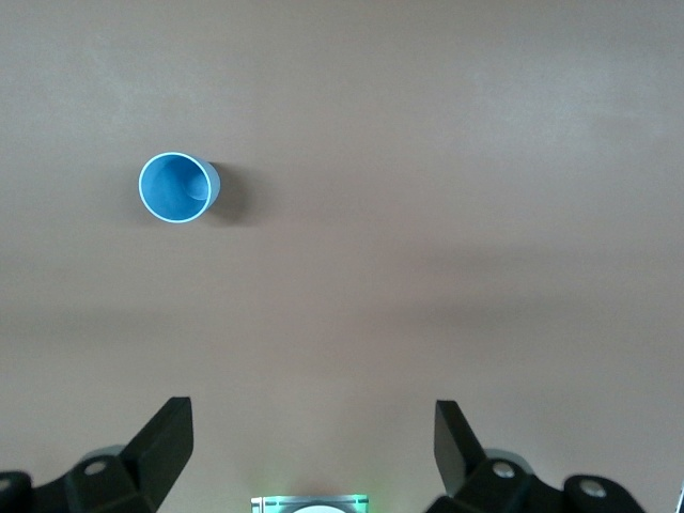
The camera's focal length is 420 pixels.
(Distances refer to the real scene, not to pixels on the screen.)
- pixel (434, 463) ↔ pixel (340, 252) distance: 40 cm.
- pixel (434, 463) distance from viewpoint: 69 cm.
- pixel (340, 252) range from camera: 59 cm.
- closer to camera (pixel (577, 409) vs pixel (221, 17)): Pixel (221, 17).
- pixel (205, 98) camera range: 53 cm.
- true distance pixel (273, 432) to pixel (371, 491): 20 cm.
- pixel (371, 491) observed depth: 70 cm.
